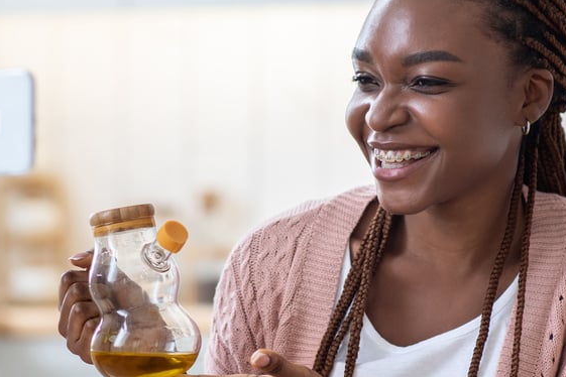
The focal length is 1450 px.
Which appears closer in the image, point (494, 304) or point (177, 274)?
point (177, 274)

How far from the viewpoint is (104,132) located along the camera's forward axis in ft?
14.1

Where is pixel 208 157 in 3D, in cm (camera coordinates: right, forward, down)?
(-22, 425, -9)

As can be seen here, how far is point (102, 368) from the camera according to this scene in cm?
134

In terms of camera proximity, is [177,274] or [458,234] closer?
[177,274]

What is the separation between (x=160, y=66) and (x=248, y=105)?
29 cm

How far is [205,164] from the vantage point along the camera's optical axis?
14.0ft

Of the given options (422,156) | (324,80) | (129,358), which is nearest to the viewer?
(129,358)

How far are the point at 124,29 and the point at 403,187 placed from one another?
2664 mm

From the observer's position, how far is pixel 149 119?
169 inches

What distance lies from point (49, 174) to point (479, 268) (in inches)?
101

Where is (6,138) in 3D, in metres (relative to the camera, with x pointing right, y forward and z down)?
(-0.21, 1.13, -0.04)

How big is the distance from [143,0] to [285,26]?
1.57 ft

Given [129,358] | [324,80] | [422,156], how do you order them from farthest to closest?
1. [324,80]
2. [422,156]
3. [129,358]

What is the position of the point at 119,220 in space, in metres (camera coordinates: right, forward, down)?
(-0.15, 1.32, 0.03)

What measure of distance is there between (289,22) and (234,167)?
449 mm

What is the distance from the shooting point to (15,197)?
424 cm

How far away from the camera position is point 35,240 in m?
4.20

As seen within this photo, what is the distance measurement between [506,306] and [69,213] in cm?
260

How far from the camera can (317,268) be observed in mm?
1868

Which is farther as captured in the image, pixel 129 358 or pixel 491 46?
pixel 491 46

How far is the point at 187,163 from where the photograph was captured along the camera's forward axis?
426 centimetres

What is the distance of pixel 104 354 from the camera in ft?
4.32
